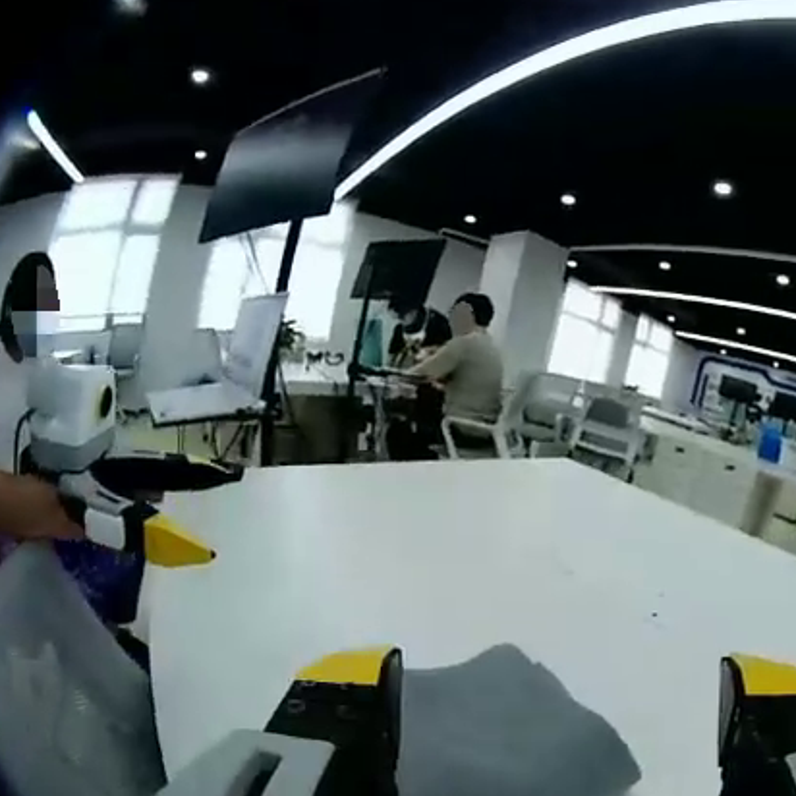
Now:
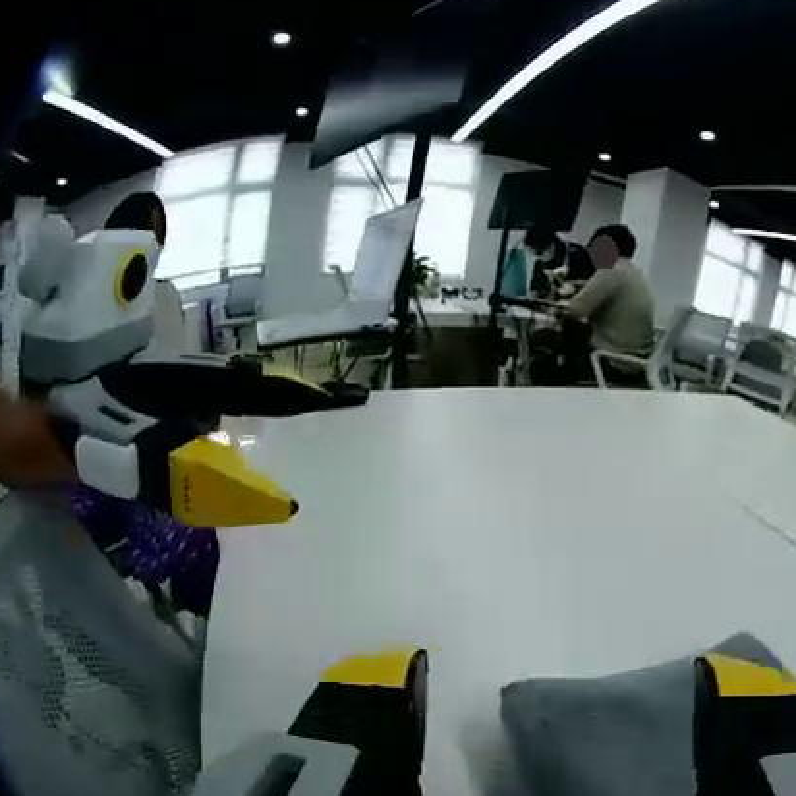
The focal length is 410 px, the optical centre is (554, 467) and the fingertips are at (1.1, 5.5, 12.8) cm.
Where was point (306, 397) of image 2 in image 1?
[215, 476]
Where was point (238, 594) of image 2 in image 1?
[171, 624]
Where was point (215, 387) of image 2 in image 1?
[159, 473]
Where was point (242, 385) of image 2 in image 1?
[176, 471]
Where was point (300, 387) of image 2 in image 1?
[213, 470]
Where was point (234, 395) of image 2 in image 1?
[171, 477]
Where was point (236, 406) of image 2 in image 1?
[176, 491]
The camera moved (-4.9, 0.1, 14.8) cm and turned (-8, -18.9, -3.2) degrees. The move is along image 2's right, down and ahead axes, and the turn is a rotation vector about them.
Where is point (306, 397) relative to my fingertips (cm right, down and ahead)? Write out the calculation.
Match in image 1: (215, 476)
Lens distortion: too large to triangulate
Estimated depth ≈ 19.3 cm
Right of the camera ≈ -13.7 cm
Down from the camera ≈ -3.9 cm
Offset = (right, down, depth) − fingertips = (-13.7, -3.9, 19.3) − (1.1, 5.5, 12.8) = (-14.8, -9.4, 6.5) cm
Would closing now pinch that exact spot? no
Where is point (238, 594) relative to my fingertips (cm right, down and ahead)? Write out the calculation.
Match in image 1: (171, 624)
Lens distortion: too large to triangulate
Estimated depth ≈ 22.3 cm
Right of the camera ≈ -23.2 cm
Down from the camera ≈ 9.3 cm
Offset = (right, down, depth) − fingertips = (-23.2, 9.3, 22.3) − (1.1, 5.5, 12.8) = (-24.3, 3.8, 9.5) cm
Would closing now pinch that exact spot? no
